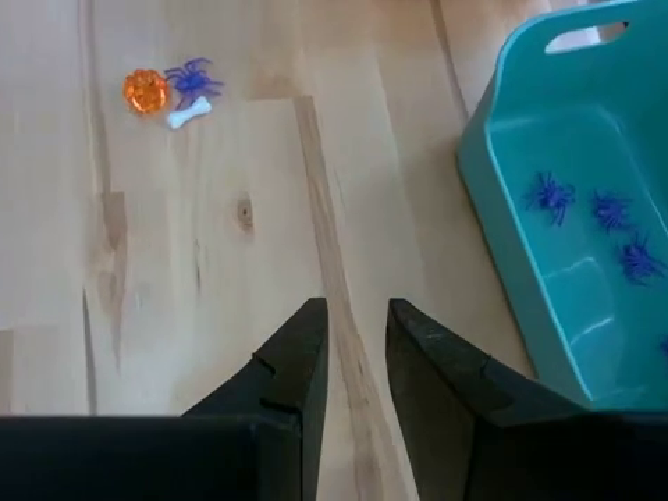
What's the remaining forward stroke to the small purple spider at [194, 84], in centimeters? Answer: That'd be 17.4 centimeters.
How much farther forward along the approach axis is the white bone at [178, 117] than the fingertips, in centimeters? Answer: Estimated 15.9 centimeters.
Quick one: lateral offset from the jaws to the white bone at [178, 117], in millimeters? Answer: My estimate is 89 millimeters left.
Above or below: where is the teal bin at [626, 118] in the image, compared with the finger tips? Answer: In the image, the teal bin at [626, 118] is above the finger tips.
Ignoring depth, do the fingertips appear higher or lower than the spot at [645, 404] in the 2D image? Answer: The fingertips are higher in the 2D image.
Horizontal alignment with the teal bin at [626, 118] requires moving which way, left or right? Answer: Going by the photo, right.
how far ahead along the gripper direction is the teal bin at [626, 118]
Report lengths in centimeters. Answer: Close to 19.2 centimeters.
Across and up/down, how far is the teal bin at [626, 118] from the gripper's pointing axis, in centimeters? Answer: The gripper should go 17.9 centimeters right and 3.3 centimeters up.
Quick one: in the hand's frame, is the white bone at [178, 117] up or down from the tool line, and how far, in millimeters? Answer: It's 35 millimeters up.
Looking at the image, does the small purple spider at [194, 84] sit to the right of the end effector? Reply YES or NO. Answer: NO
